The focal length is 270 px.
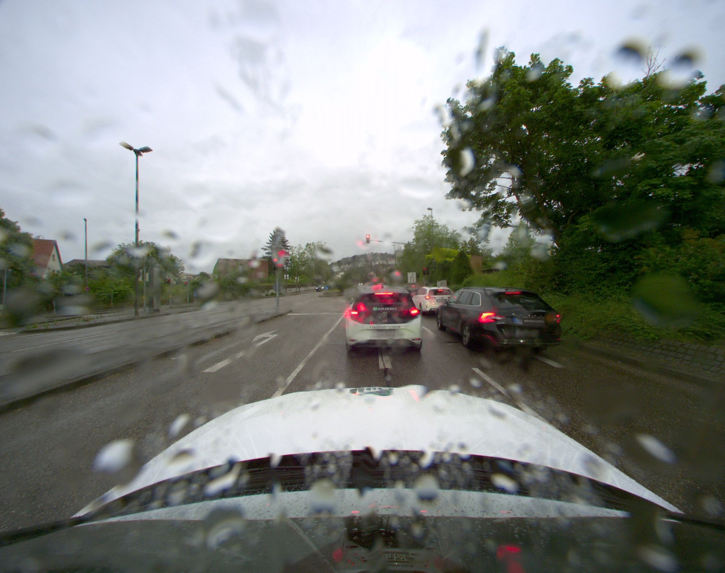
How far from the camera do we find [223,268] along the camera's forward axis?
73968mm

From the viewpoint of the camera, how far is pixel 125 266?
6327 cm

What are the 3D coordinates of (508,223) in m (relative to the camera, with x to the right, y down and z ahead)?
(7.97, -3.44, 15.28)

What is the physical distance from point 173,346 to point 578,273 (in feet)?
40.0

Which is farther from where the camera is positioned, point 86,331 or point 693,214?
point 86,331

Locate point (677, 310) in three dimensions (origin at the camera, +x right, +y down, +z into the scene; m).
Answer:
(6.78, 0.55, 5.93)

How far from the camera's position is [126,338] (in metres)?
8.71

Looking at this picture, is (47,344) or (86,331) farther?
(86,331)

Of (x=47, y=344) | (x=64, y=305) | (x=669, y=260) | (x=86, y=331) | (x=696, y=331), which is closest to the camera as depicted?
(x=696, y=331)

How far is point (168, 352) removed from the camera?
20.2ft

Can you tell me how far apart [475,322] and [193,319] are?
1378 cm

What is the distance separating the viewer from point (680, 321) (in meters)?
5.71

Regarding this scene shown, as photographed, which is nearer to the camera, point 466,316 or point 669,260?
point 466,316

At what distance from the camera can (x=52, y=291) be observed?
33.5 meters

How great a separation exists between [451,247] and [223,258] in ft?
194

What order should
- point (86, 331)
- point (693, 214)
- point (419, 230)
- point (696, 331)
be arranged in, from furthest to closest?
point (419, 230), point (86, 331), point (693, 214), point (696, 331)

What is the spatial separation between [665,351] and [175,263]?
279ft

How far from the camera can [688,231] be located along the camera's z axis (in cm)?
699

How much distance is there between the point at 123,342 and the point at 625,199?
15.1 m

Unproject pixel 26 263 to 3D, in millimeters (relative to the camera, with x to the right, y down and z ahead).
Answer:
(-35551, -2158, 28293)

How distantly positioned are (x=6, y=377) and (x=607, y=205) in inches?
643

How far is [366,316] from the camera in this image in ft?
19.2

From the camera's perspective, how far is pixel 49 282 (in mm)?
34250
